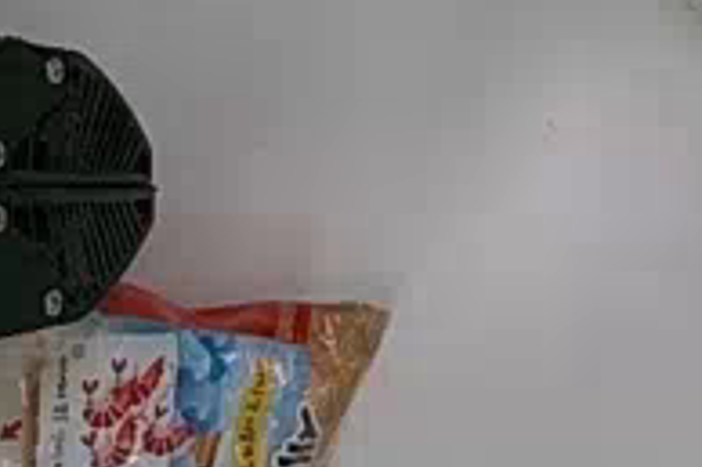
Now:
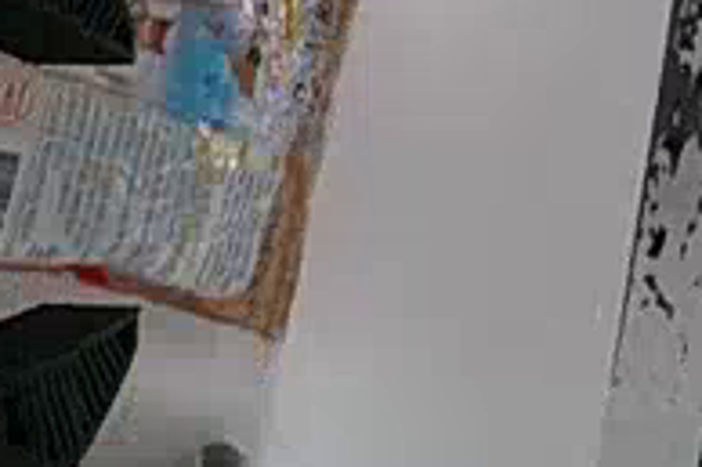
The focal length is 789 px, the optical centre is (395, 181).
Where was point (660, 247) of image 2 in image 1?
out of view
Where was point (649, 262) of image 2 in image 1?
out of view
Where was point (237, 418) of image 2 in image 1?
out of view
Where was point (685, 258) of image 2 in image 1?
out of view
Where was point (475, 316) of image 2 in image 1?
out of view
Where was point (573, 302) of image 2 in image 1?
out of view
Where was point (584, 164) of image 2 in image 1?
out of view
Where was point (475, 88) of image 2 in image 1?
out of view
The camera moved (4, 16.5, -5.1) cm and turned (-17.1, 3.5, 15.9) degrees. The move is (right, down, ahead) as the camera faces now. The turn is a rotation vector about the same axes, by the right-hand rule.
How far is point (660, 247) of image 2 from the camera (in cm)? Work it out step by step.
In image 1: out of view, so can't triangulate
Depth ≈ 175.3 cm
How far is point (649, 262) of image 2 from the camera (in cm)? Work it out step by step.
In image 1: out of view, so can't triangulate
Depth ≈ 173.3 cm
